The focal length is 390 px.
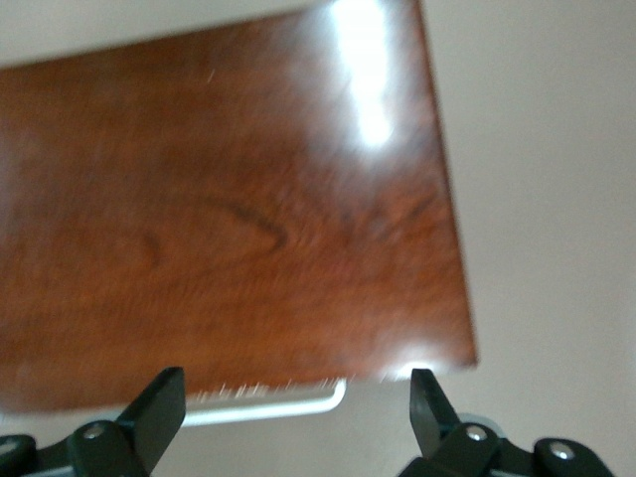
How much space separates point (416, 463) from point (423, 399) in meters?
0.04

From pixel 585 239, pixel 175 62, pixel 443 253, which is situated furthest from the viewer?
pixel 585 239

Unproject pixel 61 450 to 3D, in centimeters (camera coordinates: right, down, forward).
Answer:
(-6.9, 5.5, 10.2)

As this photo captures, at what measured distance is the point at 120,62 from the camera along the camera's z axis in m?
0.28

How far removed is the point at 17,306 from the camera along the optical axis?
271mm

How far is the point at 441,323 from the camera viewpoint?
24.9cm

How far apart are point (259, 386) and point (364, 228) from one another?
0.13 m

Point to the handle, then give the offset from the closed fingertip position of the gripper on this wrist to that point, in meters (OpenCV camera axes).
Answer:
[268,405], offset (-0.034, 0.076, 0.161)

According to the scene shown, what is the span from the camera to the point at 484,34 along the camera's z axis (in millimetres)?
469

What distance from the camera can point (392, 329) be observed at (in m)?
0.25

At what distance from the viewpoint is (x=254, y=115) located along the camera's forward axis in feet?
0.87

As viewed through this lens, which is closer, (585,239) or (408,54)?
(408,54)

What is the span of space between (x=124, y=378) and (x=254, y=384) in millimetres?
91

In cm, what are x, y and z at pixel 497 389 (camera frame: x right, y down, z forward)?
(20.6, 17.1, 44.7)

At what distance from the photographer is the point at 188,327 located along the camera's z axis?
10.27 inches

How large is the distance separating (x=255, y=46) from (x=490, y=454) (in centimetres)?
27.1

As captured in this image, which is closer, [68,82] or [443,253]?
[443,253]

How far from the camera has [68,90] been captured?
27.7cm
